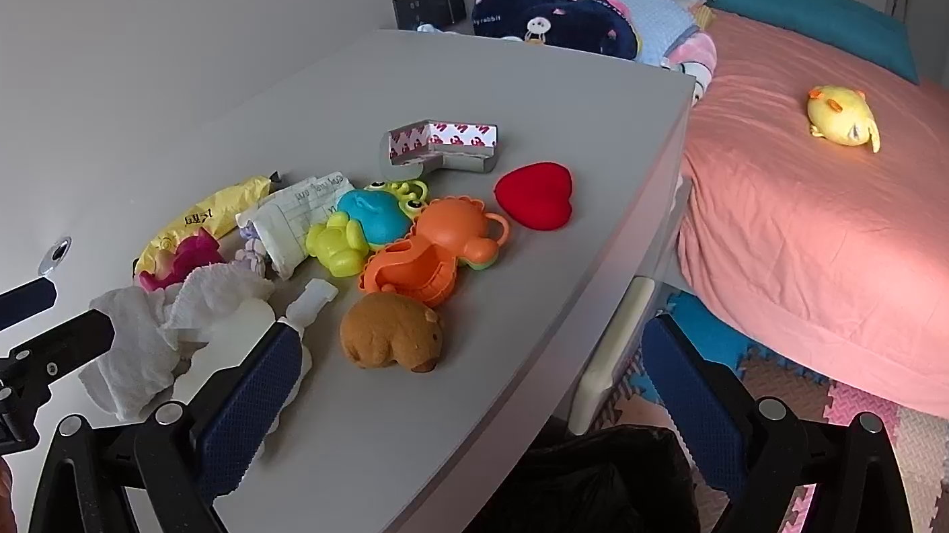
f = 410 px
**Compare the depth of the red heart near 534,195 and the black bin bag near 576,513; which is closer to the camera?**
Going with the red heart.

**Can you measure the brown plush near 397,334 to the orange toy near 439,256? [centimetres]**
Best guess: 5.2cm.

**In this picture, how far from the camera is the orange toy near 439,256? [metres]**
Estimated at 0.210m.

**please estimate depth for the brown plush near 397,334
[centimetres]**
I'd estimate 17.1cm.

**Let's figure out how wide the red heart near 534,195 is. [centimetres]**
I'd say 4.6cm.

